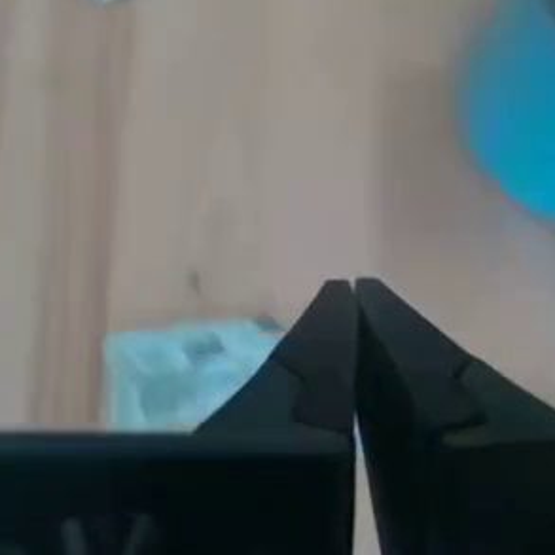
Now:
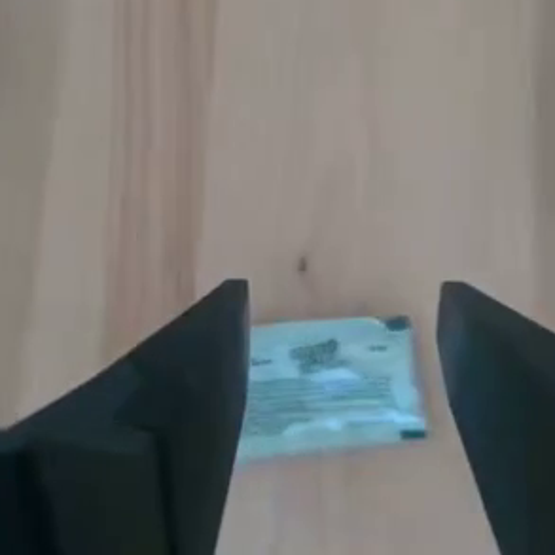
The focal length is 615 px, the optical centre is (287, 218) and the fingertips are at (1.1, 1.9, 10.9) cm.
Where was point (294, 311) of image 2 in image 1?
[187, 314]
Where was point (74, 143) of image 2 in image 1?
[14, 183]
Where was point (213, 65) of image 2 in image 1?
[126, 121]
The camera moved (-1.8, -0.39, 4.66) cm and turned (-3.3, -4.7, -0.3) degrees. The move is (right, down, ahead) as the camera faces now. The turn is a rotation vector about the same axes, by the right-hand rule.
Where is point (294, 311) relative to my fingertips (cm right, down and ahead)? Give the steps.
Same point in image 1: (187, 314)
Lens distortion: small
Without the rotation = (187, 314) rotated by (3.3, 4.7, 0.3) degrees = (238, 277)
Disparity in x = 238 - 294 = -56 px
Pixels from centre = 238 - 287 = -49 px
Depth = (focal length · move right - pixels from centre · move ahead) / disparity = (615 · (-1.8) - (-49) · 4.66) / (-56) = (-1107 - (-228.34)) / (-56) = -878.66 / (-56) = 15.7 cm
Right of the camera = (x - centre x) · depth / focal length = (294 - 287) · 15.7 / 615 = 0.2 cm
Down from the camera = (y - centre y) · depth / focal length = (311 - 218) · 15.7 / 615 = 2.4 cm
From the fingertips = (right, down, depth) - fingertips = (0.2, 2.4, 15.7) - (1.1, 1.9, 10.9) = (-0.9, 0.5, 4.8) cm
Would closing now pinch that exact spot? no
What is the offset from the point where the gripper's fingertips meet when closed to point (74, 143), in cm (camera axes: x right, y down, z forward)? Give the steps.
Same point in image 1: (14, 183)
Lens distortion: small
Without the rotation = (14, 183) rotated by (3.3, 4.7, 0.3) degrees = (72, 148)
Disparity in y = 148 - 143 = 5 px, too small to triangulate
Estimated depth ≈ 16.6 cm
Right of the camera = (x - centre x) · depth / focal length = (74 - 287) · 16.6 / 615 = -5.7 cm
Down from the camera = (y - centre y) · depth / focal length = (143 - 218) · 16.6 / 615 = -2.0 cm
From the fingertips = (right, down, depth) - fingertips = (-5.7, -2.0, 16.6) - (1.1, 1.9, 10.9) = (-6.8, -3.9, 5.7) cm
Would closing now pinch that exact spot? no
